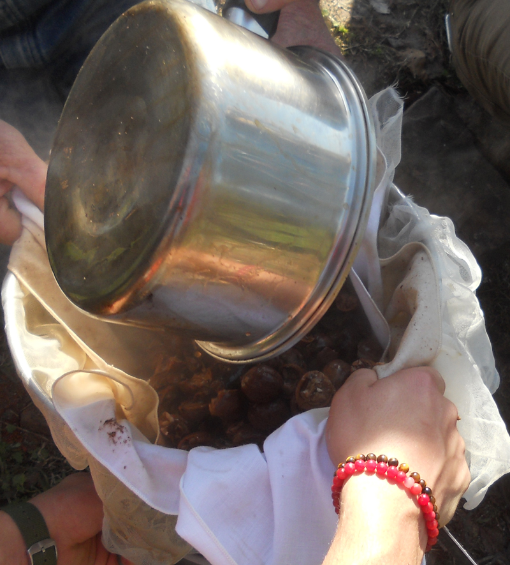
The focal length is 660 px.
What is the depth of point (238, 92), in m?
0.440
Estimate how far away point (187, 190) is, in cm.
42.1
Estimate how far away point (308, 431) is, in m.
0.526
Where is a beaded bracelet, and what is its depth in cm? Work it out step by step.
Pixel: (398, 477)
Edges: (340, 463), (438, 512)
Size in the image = √((438 − 340)² + (512 − 463)²) = 110 px
True size ≈ 7.3 cm
Depth = focal length × true size / size in the image = 660 × 7.3 / 110 = 43.8 cm
